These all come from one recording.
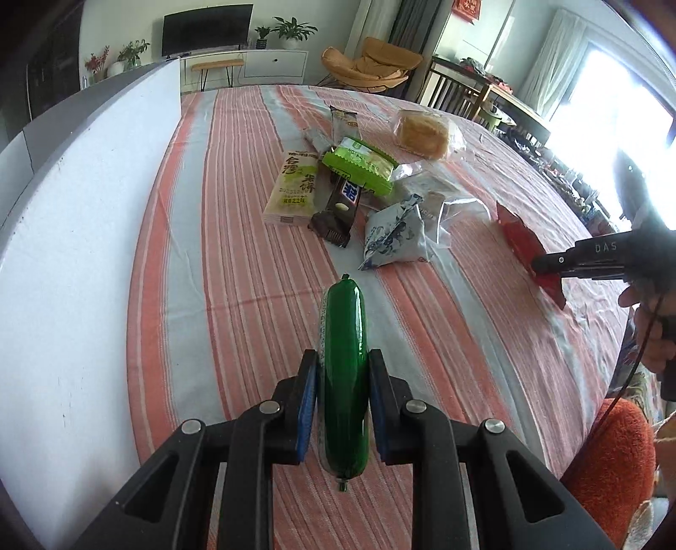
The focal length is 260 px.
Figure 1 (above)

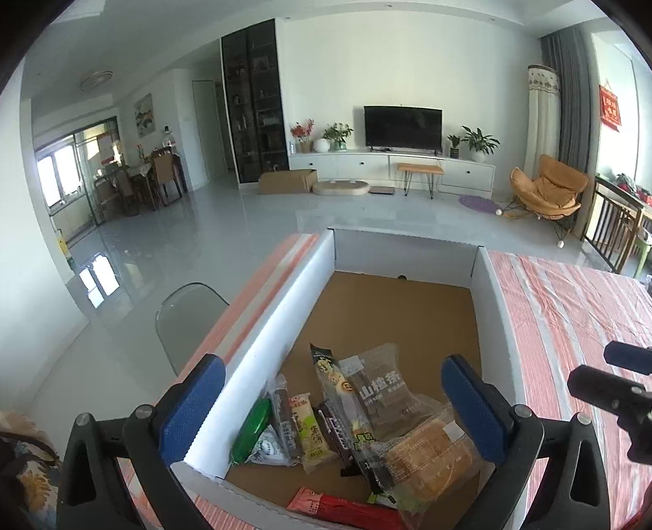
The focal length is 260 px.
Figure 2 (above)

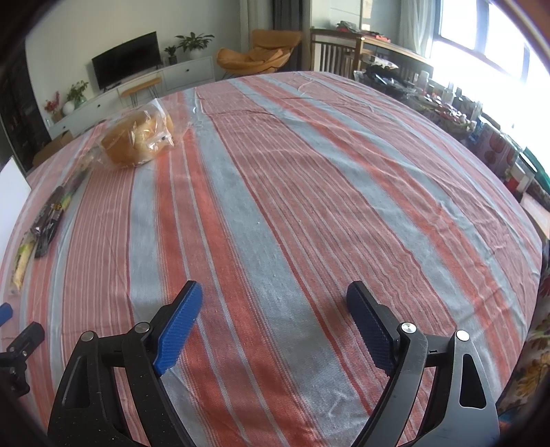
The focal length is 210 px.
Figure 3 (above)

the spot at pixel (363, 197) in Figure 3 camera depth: 16.6 centimeters
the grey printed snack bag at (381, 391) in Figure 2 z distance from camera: 27.1 centimeters
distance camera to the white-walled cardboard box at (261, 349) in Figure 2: 28.0 centimeters
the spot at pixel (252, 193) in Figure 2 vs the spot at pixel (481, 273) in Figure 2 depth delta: 266.2 centimeters
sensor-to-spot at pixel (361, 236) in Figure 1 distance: 19.2 centimeters
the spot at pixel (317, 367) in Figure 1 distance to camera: 11.3 centimeters
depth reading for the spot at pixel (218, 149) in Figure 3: 21.6 centimeters
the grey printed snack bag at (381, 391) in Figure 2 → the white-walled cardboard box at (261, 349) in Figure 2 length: 15.0 centimeters
